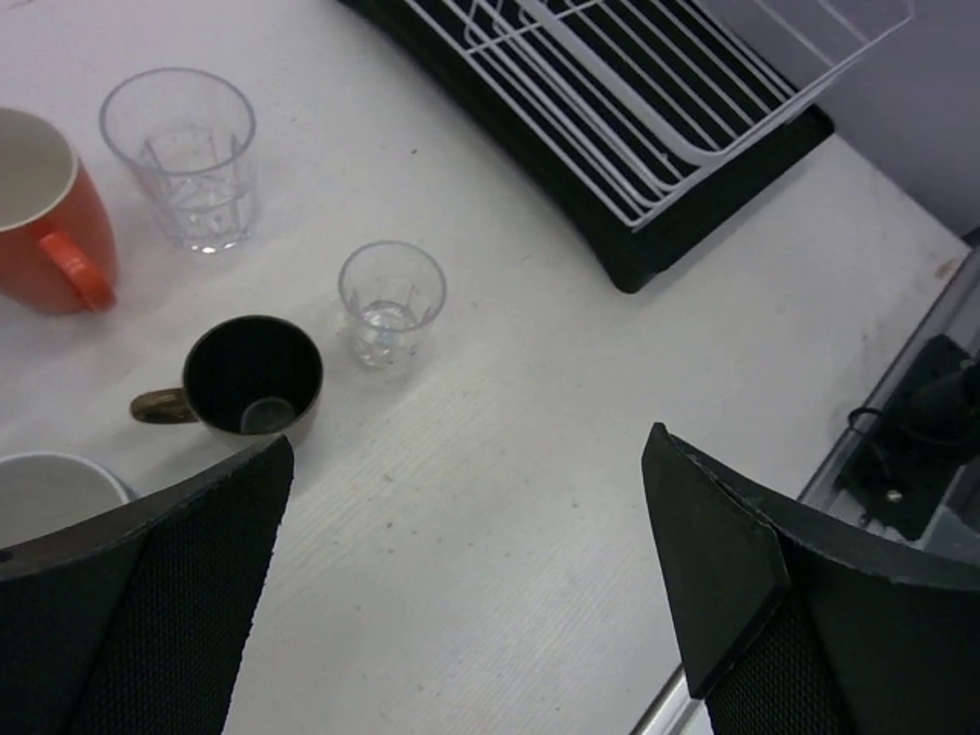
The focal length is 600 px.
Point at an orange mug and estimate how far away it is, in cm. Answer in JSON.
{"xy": [55, 233], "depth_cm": 30.2}
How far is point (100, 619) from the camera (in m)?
0.08
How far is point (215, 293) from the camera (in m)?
0.40
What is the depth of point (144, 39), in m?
0.47
